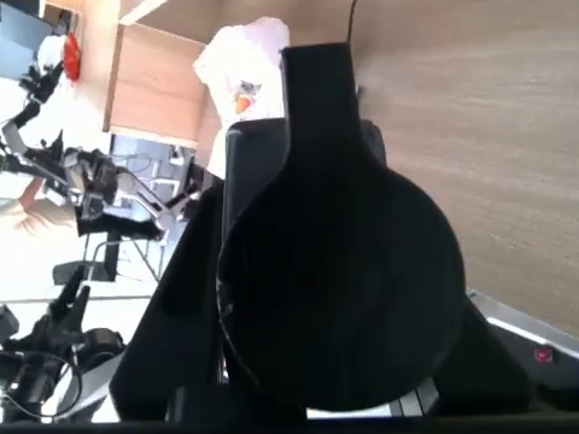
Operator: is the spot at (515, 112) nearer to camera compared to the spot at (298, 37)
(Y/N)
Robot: Y
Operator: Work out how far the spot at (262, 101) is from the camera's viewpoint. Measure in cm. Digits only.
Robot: 68.7
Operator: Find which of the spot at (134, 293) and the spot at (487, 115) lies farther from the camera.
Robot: spot at (134, 293)
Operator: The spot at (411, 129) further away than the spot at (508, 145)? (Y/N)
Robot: Y
